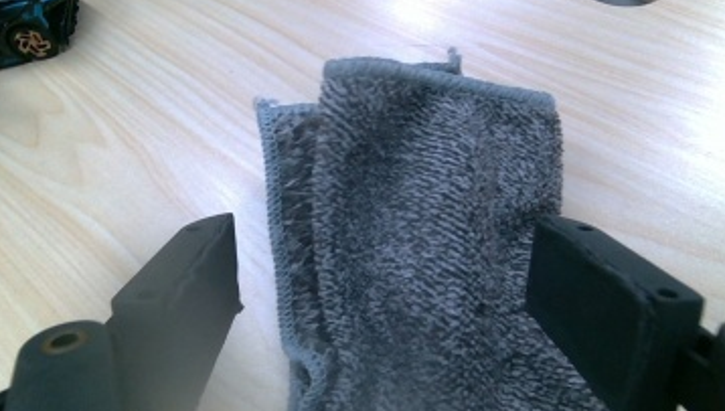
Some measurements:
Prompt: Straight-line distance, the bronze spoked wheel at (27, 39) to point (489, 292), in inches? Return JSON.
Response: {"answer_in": 10.9}

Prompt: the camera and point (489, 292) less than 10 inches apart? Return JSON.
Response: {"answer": true}

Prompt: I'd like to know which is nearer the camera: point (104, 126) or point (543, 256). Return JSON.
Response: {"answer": "point (543, 256)"}

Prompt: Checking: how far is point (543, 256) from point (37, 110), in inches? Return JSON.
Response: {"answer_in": 10.2}

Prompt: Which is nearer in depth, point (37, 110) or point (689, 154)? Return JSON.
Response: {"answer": "point (689, 154)"}

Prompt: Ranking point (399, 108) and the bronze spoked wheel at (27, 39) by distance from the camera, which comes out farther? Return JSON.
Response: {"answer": "bronze spoked wheel at (27, 39)"}

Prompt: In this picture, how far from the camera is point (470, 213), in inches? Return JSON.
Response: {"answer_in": 5.1}

